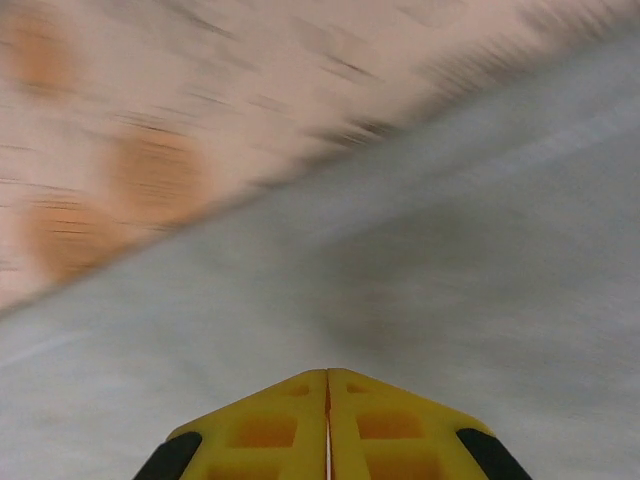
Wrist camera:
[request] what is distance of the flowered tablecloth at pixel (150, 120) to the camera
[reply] I'd estimate 3.6 in.
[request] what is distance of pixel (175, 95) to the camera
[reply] I'd estimate 3.4 in.
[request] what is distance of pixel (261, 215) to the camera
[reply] I'd estimate 3.8 in.
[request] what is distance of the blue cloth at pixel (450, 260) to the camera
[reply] I'd estimate 3.6 in.
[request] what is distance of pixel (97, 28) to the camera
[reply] I'd estimate 3.3 in.
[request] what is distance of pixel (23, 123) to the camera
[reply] I'd estimate 3.9 in.
